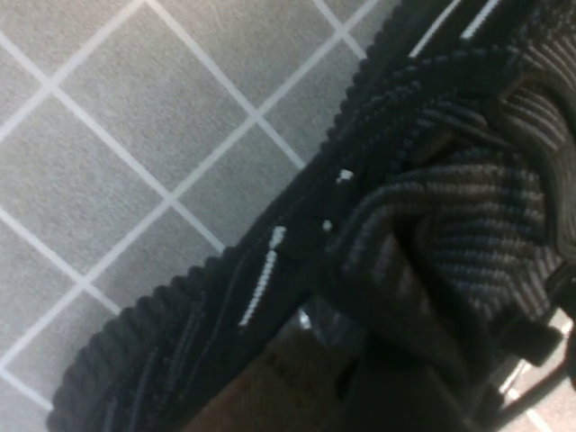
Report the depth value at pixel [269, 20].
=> Pixel [269, 20] has a depth from the camera of 17 cm.
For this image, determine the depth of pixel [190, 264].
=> Pixel [190, 264] sits 18 cm from the camera.
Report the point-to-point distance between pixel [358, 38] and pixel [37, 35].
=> Pixel [358, 38] and pixel [37, 35] are 10 cm apart.
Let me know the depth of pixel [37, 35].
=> In this image, the depth of pixel [37, 35] is roughly 16 cm.
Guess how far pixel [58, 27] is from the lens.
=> The estimated depth of pixel [58, 27] from the camera is 16 cm.
